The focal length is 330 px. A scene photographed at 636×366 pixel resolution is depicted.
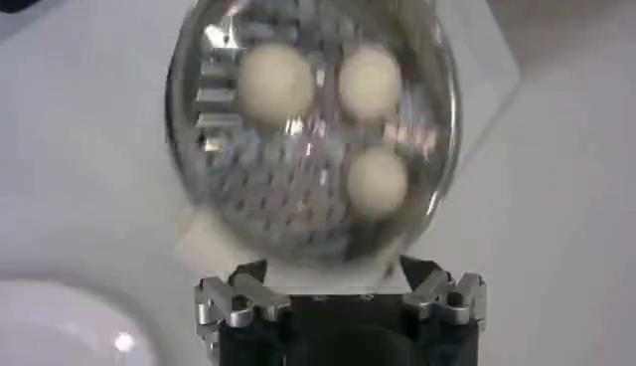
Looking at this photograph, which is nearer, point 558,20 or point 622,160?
point 622,160

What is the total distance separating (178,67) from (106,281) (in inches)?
11.36

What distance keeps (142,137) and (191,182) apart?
17.7 cm

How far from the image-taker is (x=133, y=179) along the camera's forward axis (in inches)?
16.08

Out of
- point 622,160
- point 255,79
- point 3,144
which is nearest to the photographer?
point 255,79

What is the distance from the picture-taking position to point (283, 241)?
350 mm

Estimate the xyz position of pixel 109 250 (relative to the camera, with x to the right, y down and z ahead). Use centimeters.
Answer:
(-26.1, 7.7, 39.8)

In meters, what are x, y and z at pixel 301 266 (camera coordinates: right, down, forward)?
(-0.017, 0.072, 0.299)

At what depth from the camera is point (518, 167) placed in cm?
60.6

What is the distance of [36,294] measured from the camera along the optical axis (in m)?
0.361

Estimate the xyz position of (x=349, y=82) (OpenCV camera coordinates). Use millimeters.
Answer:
(31, -112, 343)

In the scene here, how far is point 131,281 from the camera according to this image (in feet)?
1.344

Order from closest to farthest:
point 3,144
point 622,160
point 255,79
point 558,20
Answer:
point 255,79, point 3,144, point 622,160, point 558,20

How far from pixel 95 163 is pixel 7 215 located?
10.1 centimetres

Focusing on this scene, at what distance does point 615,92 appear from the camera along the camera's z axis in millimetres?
574

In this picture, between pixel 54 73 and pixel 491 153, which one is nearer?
pixel 54 73

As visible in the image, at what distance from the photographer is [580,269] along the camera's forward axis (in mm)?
709

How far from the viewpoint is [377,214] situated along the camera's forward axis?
0.368 meters

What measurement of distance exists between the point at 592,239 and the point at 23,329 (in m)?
0.993

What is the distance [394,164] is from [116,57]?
1.191ft

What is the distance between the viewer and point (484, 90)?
69.3cm

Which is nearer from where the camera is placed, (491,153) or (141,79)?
(141,79)

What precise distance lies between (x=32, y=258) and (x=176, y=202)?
0.163 metres
